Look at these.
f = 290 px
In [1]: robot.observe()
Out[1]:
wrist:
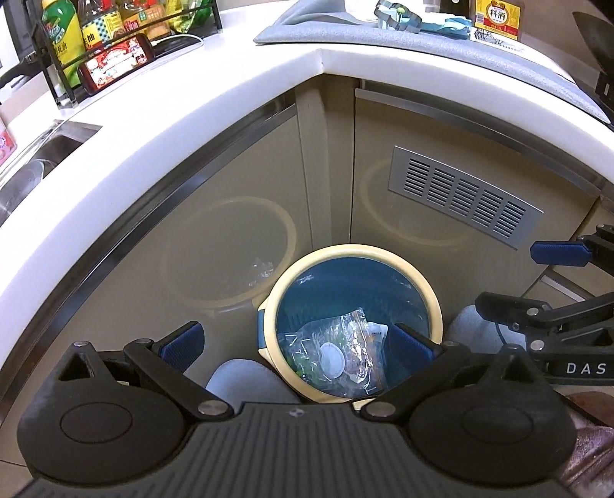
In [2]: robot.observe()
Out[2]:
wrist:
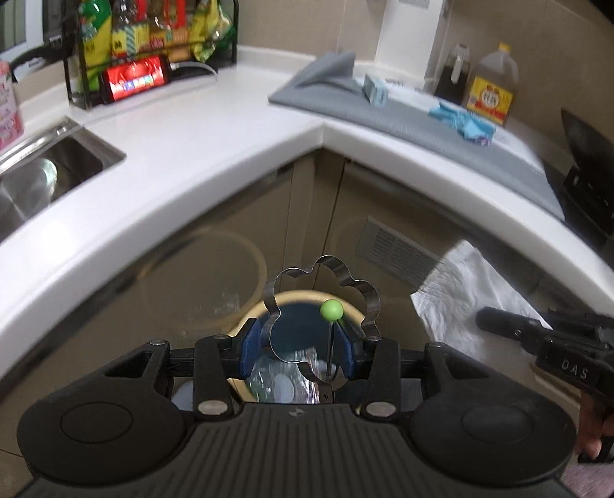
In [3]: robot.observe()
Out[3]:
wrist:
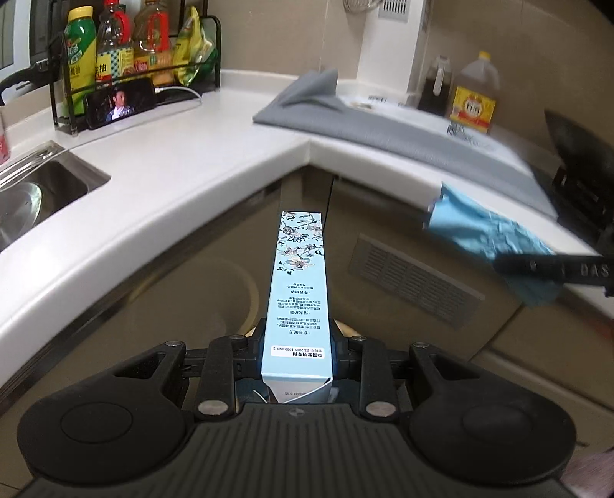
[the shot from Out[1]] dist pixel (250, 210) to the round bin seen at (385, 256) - 27.4 cm
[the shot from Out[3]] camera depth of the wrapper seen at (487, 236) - 20.6 cm
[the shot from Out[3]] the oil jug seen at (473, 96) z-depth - 57.1 cm
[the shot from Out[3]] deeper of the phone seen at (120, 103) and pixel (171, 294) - the phone seen at (120, 103)
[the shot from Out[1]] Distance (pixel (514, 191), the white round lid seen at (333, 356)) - 46.4 cm
